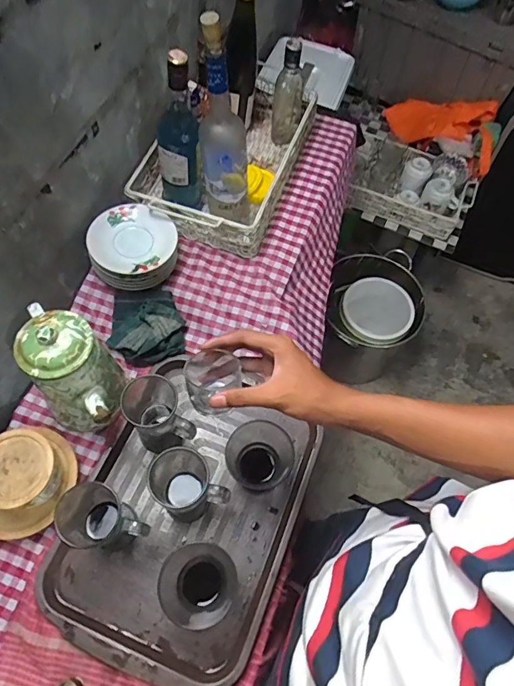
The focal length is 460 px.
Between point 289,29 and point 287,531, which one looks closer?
point 287,531

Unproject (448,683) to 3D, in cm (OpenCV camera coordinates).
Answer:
(11.2, 19.8, 26.5)

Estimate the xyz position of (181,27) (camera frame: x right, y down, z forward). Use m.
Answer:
(-0.146, -0.611, 0.885)

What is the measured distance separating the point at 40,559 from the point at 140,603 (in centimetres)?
15.6

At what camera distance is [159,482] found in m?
0.64

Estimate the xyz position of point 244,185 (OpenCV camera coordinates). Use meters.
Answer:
(-0.022, -0.283, 0.821)

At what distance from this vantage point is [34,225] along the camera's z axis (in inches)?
26.49

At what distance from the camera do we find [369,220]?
4.594 feet

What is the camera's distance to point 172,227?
2.637 ft

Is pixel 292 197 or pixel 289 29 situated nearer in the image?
pixel 292 197

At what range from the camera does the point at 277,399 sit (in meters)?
0.43

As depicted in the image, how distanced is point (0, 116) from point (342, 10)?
1469 millimetres

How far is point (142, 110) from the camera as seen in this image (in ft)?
2.80

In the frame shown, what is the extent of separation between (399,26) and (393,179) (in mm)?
480

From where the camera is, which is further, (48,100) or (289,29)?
(289,29)

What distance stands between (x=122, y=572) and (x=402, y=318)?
3.617ft

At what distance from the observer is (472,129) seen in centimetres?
144.5

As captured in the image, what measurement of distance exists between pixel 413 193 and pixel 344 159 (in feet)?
1.47

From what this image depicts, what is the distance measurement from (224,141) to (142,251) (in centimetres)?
22.7

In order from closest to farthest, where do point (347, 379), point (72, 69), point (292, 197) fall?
point (72, 69)
point (292, 197)
point (347, 379)

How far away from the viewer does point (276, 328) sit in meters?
0.80

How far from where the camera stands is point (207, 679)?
0.58 metres

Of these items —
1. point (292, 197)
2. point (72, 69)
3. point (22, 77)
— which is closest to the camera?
point (22, 77)
